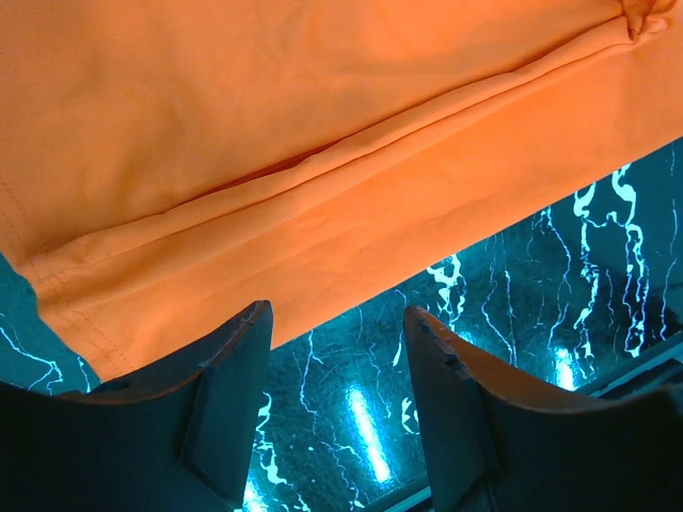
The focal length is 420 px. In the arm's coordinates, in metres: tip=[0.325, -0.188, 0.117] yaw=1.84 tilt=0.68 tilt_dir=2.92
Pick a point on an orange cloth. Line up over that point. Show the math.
Orange cloth: at (209, 157)
Spot straight below the gripper: (276, 248)
Offset right in the picture ≈ -0.034 m
Offset up in the picture ≈ 0.051 m
Picture right, in the arm's axes = (cos(yaw), sin(yaw)) = (cos(1.84), sin(1.84)) = (-0.266, 0.964)
Picture up, in the arm's axes = (-sin(yaw), cos(yaw)) = (-0.964, -0.266)
Move = offset right × picture right + offset up × picture up = -0.034 × (-0.266, 0.964) + 0.051 × (-0.964, -0.266) = (-0.040, -0.046) m
New position = tip + move = (0.325, -0.188) + (-0.040, -0.046) = (0.285, -0.234) m
Distance to move = √((-0.040)² + (-0.046)²) = 0.061 m
Lined up already (within 0.02 m)? 0.061 ≥ 0.02, so no
